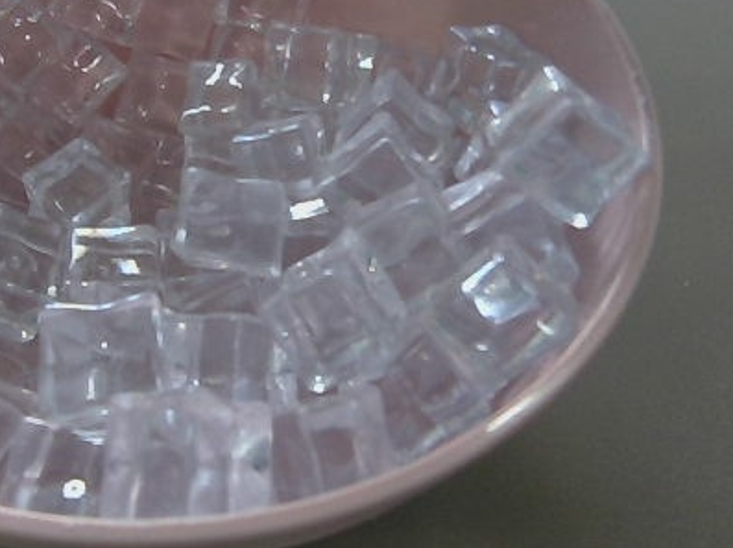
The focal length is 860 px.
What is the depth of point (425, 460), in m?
0.130
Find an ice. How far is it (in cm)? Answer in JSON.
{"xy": [187, 452], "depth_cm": 14.8}
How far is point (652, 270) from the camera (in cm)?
27.0
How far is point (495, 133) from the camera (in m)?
0.190
